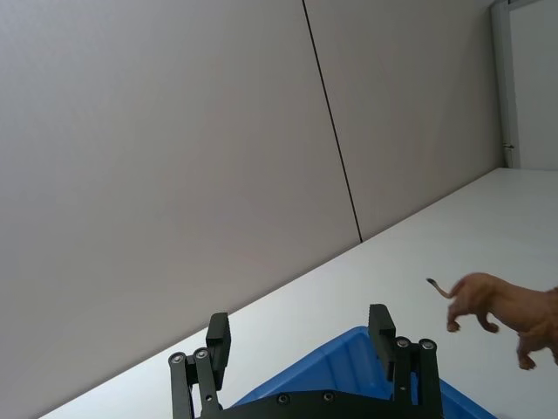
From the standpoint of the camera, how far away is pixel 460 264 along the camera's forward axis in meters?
0.511

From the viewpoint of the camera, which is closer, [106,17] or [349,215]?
[106,17]

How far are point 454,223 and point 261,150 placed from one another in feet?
1.254

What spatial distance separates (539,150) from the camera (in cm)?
72.6

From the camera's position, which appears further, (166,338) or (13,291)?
(166,338)

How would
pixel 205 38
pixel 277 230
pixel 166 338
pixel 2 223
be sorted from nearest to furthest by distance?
pixel 2 223
pixel 205 38
pixel 166 338
pixel 277 230

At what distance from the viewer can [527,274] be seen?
45.1 centimetres

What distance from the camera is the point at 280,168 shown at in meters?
0.574

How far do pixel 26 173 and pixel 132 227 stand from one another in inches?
5.56

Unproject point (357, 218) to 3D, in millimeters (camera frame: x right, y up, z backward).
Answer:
(148, -28, -665)

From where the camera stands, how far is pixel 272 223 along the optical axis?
22.95 inches

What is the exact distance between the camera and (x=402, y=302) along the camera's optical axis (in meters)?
0.468

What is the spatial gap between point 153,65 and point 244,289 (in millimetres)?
368

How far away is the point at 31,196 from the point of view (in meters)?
0.423

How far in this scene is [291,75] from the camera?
560 millimetres

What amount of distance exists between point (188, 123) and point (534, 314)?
449 millimetres

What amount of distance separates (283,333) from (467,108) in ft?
2.058

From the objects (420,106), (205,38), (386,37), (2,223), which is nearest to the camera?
(2,223)

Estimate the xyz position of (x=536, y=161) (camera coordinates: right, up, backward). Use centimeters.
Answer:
(55.6, 9.3, -73.7)

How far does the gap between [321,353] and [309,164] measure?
1.132 ft

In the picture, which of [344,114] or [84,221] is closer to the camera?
[84,221]

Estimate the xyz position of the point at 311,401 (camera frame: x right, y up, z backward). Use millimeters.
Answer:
(12, -73, -127)

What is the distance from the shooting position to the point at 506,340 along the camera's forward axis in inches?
14.36
